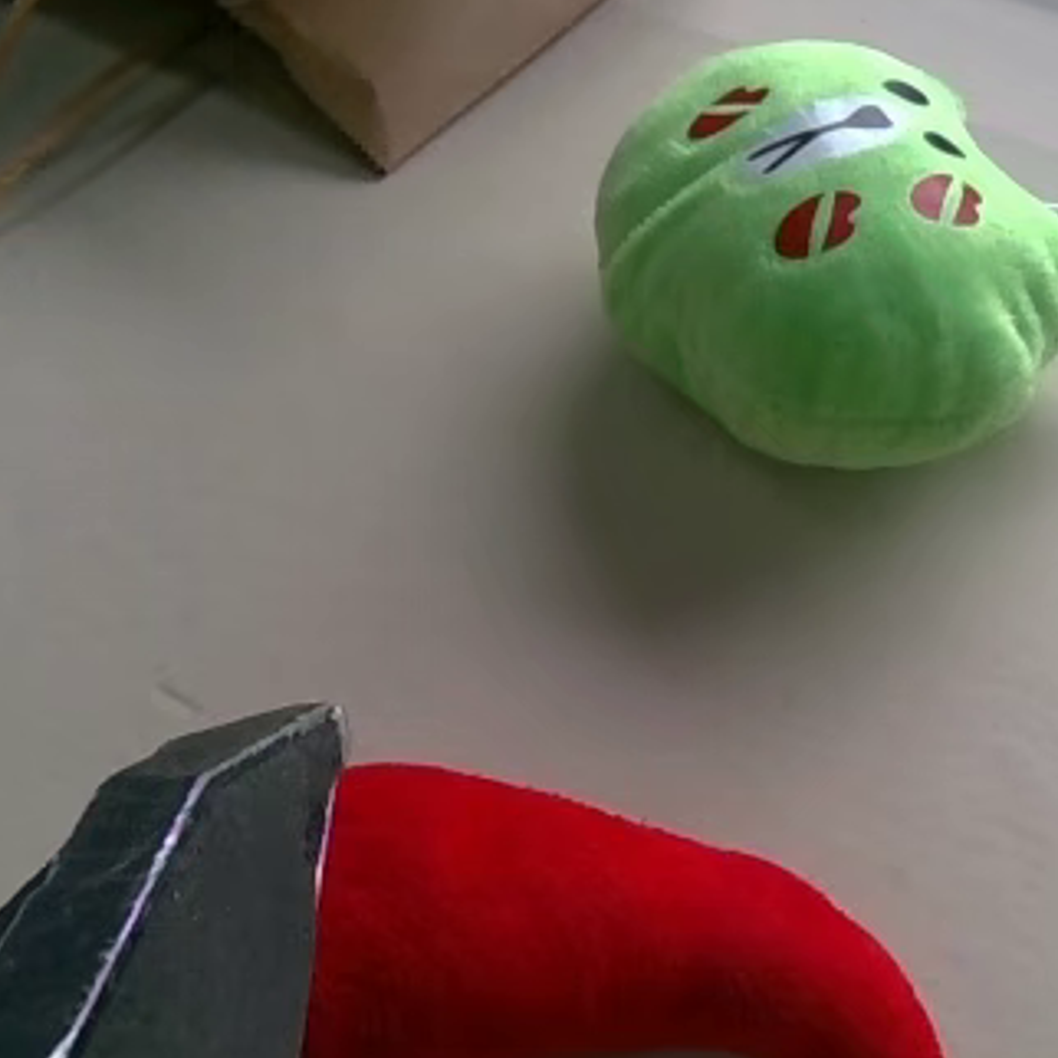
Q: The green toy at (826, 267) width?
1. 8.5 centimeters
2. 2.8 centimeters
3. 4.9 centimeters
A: 1
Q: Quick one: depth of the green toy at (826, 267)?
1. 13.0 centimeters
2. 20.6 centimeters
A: 2
